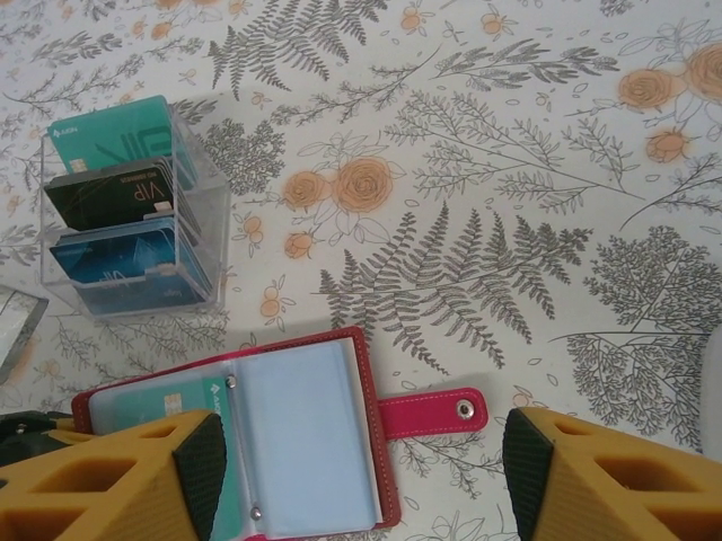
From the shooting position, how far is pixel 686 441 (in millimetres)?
205

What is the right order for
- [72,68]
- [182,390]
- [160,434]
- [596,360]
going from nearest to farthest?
[160,434] → [596,360] → [182,390] → [72,68]

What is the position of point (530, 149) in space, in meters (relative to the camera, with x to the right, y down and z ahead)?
(0.101, -0.072, 0.265)

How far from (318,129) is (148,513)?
0.28 m

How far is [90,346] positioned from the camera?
1.024 feet

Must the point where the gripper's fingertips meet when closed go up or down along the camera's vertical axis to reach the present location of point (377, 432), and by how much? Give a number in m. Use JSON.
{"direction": "down", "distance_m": 0.051}

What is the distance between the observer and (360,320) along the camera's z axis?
26.4cm

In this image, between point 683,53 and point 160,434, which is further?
point 683,53

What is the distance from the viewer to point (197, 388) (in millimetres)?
246

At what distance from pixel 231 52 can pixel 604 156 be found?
0.29m

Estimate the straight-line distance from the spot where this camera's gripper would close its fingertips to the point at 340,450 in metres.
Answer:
0.15

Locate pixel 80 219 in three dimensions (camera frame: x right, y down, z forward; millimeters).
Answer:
(-182, -33, 286)

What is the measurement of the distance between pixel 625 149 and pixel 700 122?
0.04m

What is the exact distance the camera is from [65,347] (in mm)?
318

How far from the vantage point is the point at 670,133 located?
246mm

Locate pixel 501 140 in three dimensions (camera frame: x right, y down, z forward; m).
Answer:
(0.085, -0.079, 0.272)

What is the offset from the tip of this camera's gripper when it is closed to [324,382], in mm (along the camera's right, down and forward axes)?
(-21, 26, 144)

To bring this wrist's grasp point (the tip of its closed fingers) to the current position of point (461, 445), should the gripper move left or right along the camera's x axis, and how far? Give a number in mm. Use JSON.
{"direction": "right", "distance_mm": 51}

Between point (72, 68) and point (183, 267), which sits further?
point (72, 68)

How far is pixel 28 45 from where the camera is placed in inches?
17.08

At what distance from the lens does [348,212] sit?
0.29m

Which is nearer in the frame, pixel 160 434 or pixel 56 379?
pixel 160 434

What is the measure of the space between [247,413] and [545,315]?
171mm

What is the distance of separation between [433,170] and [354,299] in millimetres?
94

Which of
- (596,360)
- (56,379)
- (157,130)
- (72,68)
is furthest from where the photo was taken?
(72,68)

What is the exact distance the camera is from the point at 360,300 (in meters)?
0.27

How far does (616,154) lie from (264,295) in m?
0.23
